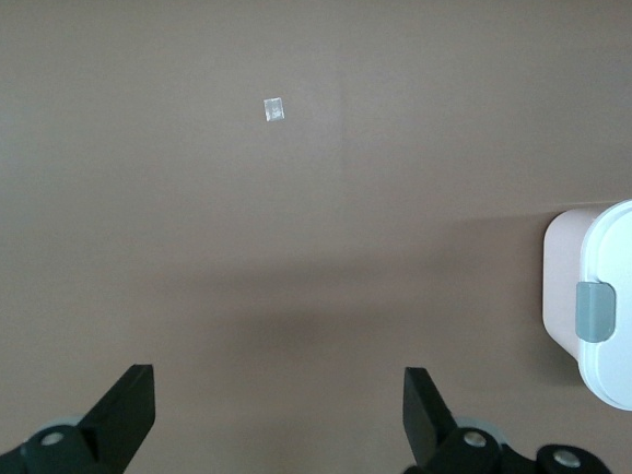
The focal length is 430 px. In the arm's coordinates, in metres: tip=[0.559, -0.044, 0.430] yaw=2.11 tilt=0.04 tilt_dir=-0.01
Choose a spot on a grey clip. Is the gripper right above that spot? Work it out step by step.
Grey clip: pixel (594, 296)
Where the gripper would land: (307, 222)
Error right in the image: about 0.312 m
Error up in the image: about -0.065 m
Image right, in the arm's axes = (cos(yaw), sin(yaw)) = (cos(2.11), sin(2.11)) = (-0.513, 0.858)
Image up, in the arm's axes = (-sin(yaw), cos(yaw)) = (-0.858, -0.513)
Move = error right * image right + error up * image up = 0.312 * (-0.513, 0.858) + (-0.065) * (-0.858, -0.513) = (-0.104, 0.301) m
Target = tip + move = (0.559, -0.044) + (-0.104, 0.301) = (0.455, 0.257) m
Length of the move = sqrt((-0.104)^2 + 0.301^2) = 0.318 m
Lined up (within 0.02 m)? 0.318 >= 0.02, so no
